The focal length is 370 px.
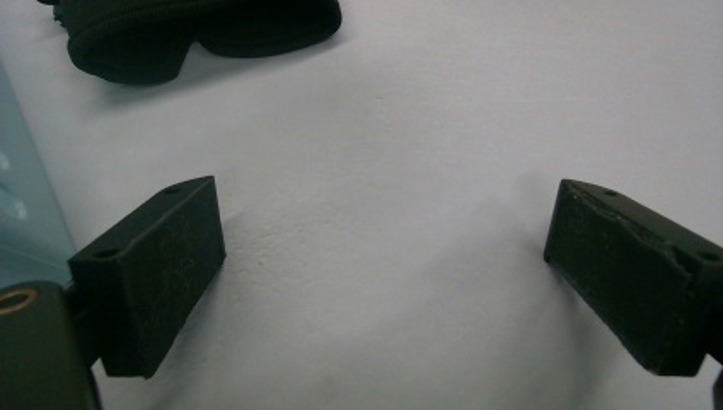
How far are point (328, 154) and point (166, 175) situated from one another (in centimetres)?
4.8

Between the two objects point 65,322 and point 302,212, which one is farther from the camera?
point 302,212

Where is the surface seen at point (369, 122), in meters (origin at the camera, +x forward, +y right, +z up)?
(0.117, 0.003, 0.026)

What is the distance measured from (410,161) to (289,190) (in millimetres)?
37

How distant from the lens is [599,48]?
0.134m

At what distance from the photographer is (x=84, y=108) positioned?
0.117m

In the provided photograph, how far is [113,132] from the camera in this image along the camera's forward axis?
113 mm

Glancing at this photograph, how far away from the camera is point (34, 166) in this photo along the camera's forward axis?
0.349 feet

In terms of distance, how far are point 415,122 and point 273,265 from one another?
2.44 inches

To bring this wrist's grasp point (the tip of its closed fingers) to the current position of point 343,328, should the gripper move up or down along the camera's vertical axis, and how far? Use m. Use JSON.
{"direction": "down", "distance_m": 0.024}

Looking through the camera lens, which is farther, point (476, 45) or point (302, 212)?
point (476, 45)

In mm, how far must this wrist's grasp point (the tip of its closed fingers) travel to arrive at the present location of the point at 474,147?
35

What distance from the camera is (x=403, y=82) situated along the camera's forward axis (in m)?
0.125

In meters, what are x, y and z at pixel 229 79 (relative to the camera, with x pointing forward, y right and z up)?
(0.124, -0.044, 0.042)

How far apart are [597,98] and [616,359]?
8.3cm

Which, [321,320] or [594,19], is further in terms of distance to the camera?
[594,19]

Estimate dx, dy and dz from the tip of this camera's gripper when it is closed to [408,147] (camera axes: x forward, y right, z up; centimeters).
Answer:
(0.2, 0.4, 2.4)

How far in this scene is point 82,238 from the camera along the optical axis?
0.099 m

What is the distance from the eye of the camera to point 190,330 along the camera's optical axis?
90 mm

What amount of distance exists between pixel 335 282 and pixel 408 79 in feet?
0.239

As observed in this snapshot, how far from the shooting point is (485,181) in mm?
110

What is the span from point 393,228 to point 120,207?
7.7cm

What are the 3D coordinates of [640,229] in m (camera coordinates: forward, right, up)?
(0.066, 0.051, -0.005)

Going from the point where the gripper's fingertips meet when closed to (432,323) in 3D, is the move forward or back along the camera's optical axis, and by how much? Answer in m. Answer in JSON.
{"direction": "back", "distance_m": 0.020}

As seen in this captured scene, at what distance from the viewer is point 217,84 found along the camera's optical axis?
122 millimetres

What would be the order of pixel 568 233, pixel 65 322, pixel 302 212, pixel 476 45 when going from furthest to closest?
pixel 476 45 > pixel 302 212 > pixel 568 233 > pixel 65 322

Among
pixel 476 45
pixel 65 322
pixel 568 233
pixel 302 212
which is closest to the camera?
pixel 65 322
